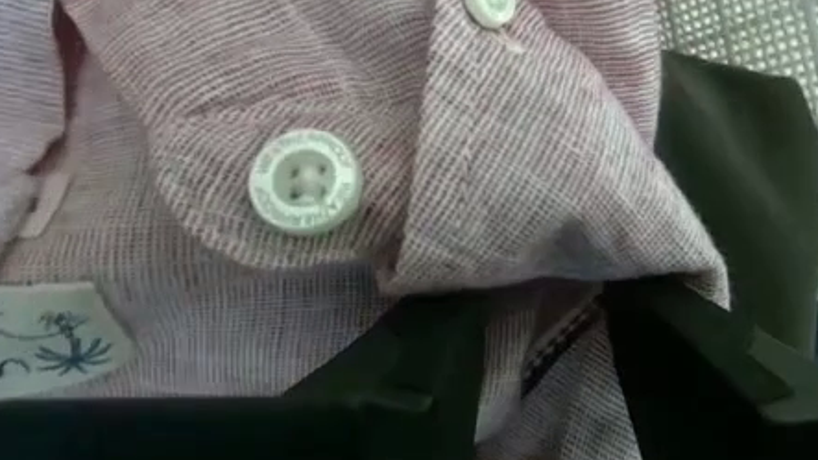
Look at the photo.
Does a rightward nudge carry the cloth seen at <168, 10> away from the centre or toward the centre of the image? toward the centre
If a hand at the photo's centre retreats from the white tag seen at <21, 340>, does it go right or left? right
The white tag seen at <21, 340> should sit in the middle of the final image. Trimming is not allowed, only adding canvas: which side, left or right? left
